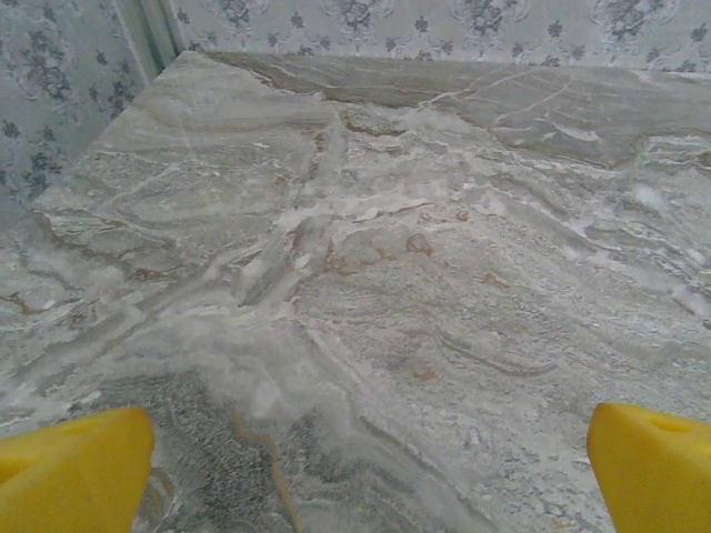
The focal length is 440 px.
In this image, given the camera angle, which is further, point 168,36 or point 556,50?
point 168,36

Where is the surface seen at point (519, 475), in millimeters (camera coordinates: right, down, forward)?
(57, 75, 155)

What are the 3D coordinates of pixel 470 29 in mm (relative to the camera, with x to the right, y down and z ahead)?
(98, -212, 385)

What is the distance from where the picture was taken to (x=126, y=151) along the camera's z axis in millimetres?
298

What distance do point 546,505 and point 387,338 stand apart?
0.09m

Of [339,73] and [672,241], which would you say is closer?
[672,241]

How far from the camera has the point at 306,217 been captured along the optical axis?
24.9cm

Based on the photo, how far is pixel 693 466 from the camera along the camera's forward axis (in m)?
0.06

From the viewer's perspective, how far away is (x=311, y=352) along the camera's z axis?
0.627 feet

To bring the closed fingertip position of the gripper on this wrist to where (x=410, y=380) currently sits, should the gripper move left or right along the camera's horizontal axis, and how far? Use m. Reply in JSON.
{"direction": "right", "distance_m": 0.019}

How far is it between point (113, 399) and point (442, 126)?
256 millimetres

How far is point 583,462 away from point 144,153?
0.31 metres

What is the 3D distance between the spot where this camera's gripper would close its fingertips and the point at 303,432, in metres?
0.08

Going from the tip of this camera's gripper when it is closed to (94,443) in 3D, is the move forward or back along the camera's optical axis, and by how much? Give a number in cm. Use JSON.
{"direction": "back", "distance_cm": 1.7}

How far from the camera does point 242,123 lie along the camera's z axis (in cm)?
31.6

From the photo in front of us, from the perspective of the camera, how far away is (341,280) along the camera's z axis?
217mm

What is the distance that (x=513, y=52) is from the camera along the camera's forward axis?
391mm

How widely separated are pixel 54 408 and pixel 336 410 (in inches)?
4.58

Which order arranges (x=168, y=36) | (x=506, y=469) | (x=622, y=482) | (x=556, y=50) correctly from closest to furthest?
1. (x=622, y=482)
2. (x=506, y=469)
3. (x=556, y=50)
4. (x=168, y=36)

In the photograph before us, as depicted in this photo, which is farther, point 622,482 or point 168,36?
point 168,36

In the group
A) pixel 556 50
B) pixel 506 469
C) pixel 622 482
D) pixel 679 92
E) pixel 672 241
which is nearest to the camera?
pixel 622 482

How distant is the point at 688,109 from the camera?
311 mm

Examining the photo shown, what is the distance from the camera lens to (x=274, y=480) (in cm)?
15.7

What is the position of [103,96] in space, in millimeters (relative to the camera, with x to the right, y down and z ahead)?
(-230, -153, 386)

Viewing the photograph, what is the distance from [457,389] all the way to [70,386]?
0.16 m

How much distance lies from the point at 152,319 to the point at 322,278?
8.3cm

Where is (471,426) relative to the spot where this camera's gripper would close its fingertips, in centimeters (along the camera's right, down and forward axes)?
(4.1, 2.7, 7.4)
